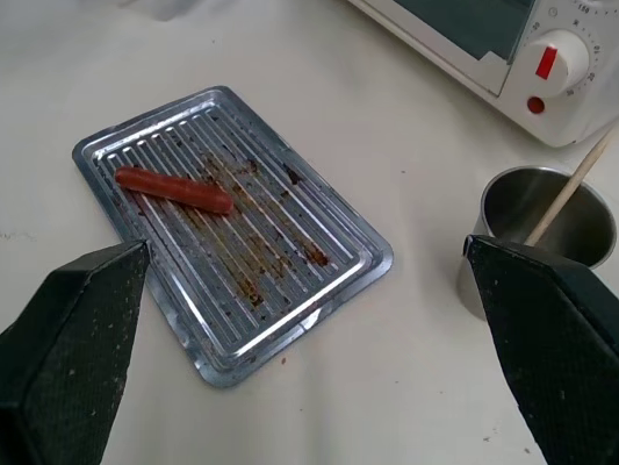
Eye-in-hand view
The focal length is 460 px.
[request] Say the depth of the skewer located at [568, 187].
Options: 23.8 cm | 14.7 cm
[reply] 23.8 cm
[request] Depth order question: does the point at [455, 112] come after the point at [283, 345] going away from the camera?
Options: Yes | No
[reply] Yes
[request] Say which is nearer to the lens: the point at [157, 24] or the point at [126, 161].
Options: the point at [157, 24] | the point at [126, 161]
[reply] the point at [126, 161]
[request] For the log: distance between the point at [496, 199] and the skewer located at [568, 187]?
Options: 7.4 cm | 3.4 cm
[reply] 3.4 cm
